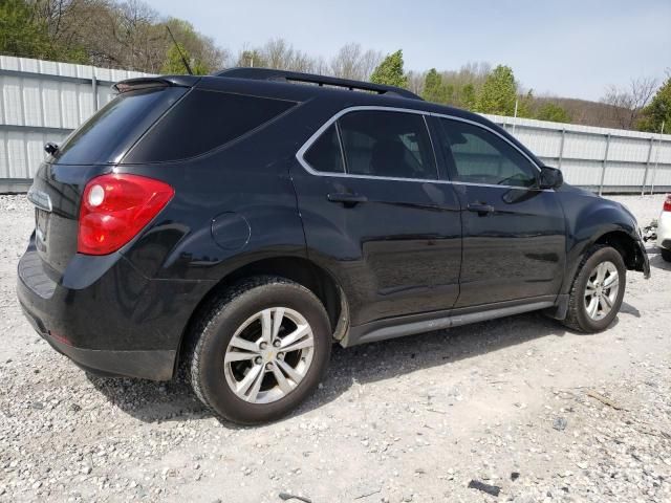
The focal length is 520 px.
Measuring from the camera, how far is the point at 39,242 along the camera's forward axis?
2.86m

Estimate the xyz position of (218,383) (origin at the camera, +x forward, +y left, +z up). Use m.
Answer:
(2.62, 0.59, -0.66)

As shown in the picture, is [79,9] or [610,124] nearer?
[79,9]

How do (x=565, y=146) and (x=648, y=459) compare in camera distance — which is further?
(x=565, y=146)

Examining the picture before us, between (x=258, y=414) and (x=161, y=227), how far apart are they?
44.3 inches

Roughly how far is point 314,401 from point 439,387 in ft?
2.79

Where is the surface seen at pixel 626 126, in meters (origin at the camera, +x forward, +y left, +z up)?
(39.88, -22.17, 9.55)

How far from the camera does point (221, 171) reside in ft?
8.38

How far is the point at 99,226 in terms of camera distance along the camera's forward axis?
2334mm

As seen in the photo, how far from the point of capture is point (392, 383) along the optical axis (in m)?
3.44

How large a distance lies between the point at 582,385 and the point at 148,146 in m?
3.11

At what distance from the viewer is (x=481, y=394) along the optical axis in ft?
11.0

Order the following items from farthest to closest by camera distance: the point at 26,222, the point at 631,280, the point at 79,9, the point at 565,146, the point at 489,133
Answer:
the point at 79,9 → the point at 565,146 → the point at 26,222 → the point at 631,280 → the point at 489,133

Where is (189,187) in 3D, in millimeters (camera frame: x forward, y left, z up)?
(2447, 684, 302)

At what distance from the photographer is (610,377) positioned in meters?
3.69

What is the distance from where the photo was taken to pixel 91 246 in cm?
236

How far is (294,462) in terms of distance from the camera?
2568mm

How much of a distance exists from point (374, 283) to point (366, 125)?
0.96 m

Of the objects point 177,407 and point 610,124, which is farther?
point 610,124

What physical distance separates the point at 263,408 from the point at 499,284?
191cm

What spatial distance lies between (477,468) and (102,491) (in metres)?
1.74

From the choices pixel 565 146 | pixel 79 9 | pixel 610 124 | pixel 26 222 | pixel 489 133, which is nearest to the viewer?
pixel 489 133

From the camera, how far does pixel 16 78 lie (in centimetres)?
962
